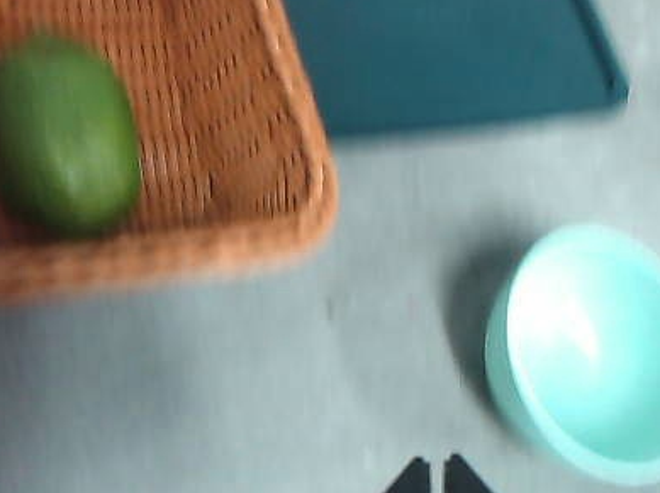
Q1. If the next step is grabbing the avocado, which way, right or left in the camera image, should the gripper head?
A1. left

Q2. The avocado should sit in the middle of the final image. Trimming is not allowed, only adding canvas: which side, right or left?
A2. left

